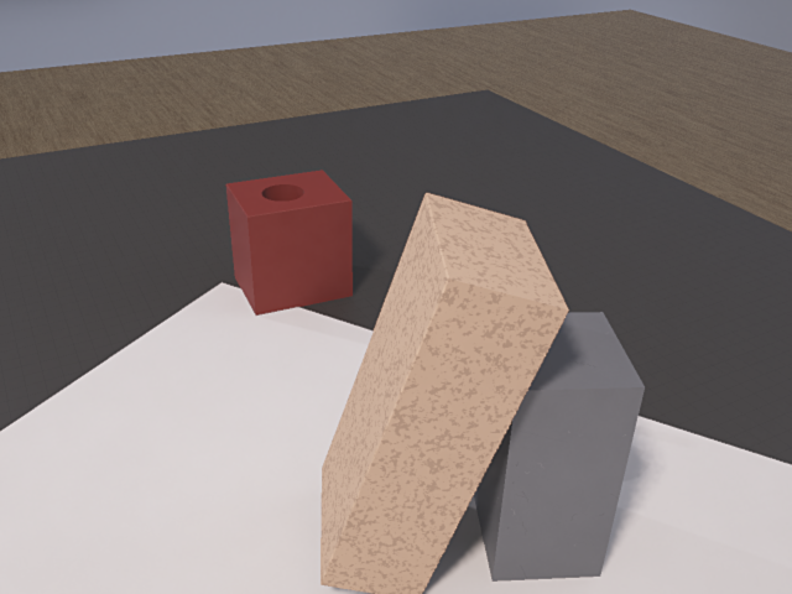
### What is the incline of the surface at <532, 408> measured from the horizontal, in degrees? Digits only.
90

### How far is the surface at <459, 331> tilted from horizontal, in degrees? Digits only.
90

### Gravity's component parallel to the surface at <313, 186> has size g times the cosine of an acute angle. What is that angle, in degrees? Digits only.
90

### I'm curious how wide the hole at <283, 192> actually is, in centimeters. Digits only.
2.6

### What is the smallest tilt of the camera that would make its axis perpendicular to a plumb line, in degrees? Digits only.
31

